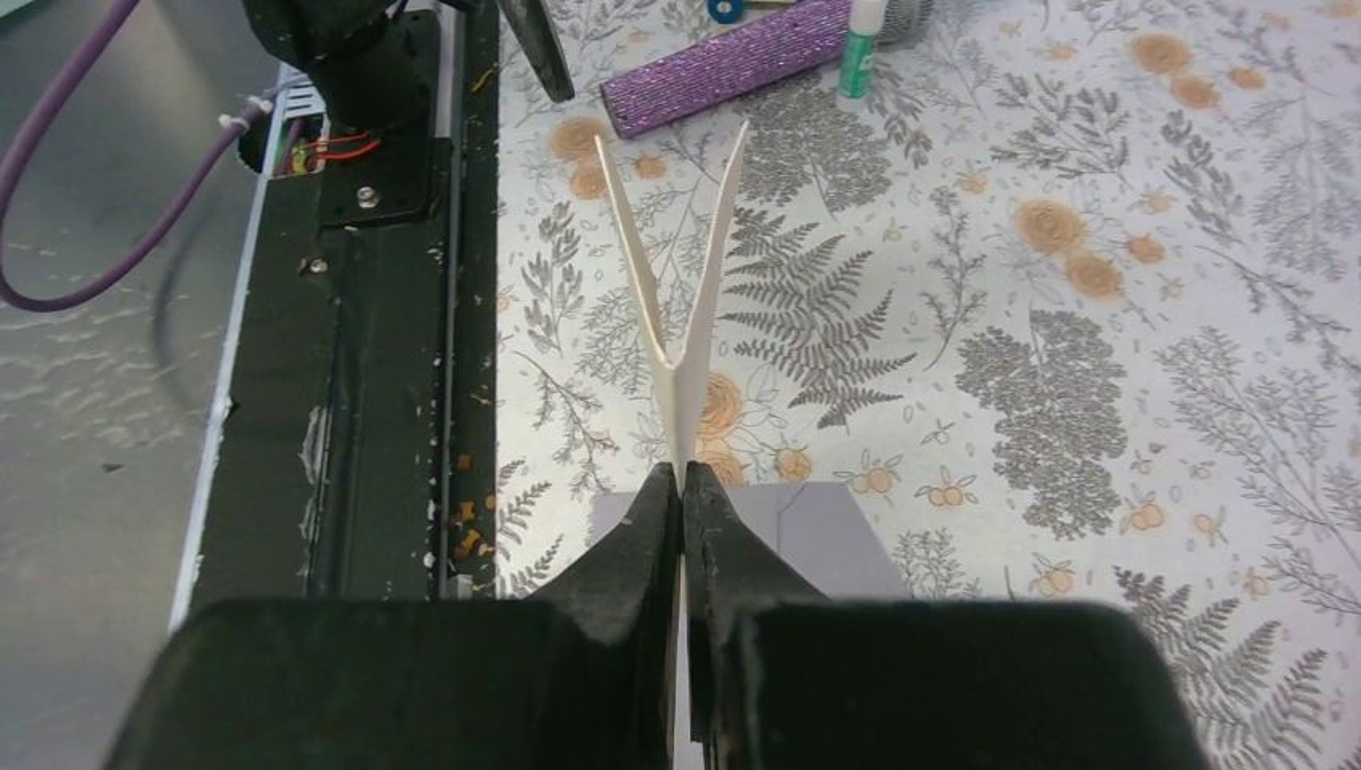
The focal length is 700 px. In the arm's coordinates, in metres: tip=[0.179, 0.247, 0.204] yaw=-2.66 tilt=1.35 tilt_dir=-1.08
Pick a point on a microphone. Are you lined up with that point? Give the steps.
Microphone: at (792, 40)
Going straight down, the gripper lands at: (709, 624)
Error right in the picture ≈ 0.060 m
Error up in the picture ≈ 0.359 m
Picture right, in the arm's axes = (cos(yaw), sin(yaw)) = (cos(-2.66), sin(-2.66)) = (-0.886, -0.463)
Picture up, in the arm's axes = (-sin(yaw), cos(yaw)) = (0.463, -0.886)
Move = error right × picture right + error up × picture up = 0.060 × (-0.886, -0.463) + 0.359 × (0.463, -0.886) = (0.113, -0.346) m
Target = tip + move = (0.179, 0.247) + (0.113, -0.346) = (0.292, -0.099) m
Length of the move = √(0.113² + (-0.346)²) = 0.364 m
Lined up (within 0.02 m)? 0.364 ≥ 0.02, so no
